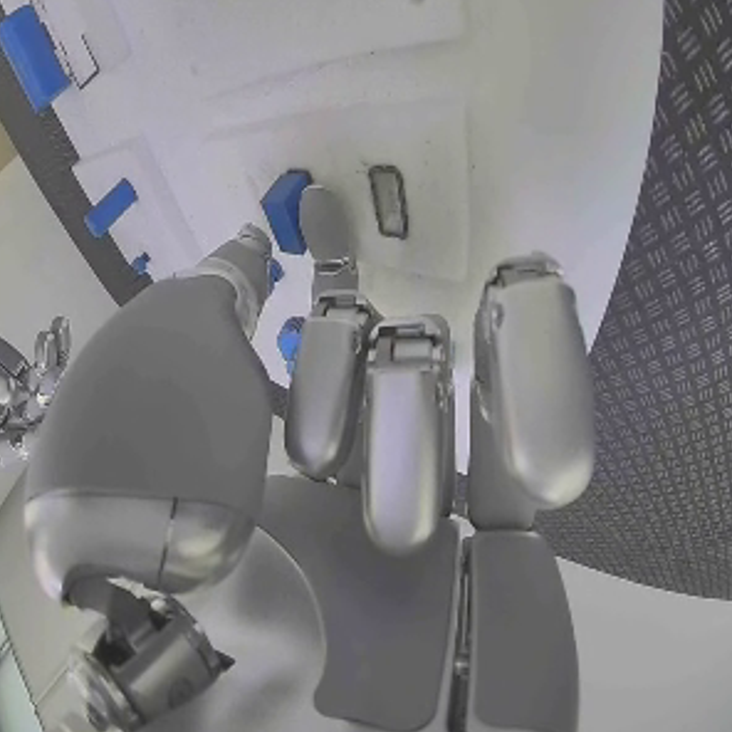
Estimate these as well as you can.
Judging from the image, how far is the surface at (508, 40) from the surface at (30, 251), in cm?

163.3

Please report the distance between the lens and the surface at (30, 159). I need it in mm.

302

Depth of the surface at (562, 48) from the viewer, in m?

0.059

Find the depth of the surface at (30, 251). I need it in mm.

880

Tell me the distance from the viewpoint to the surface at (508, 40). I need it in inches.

2.5

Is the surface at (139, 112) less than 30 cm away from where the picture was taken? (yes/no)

Yes.

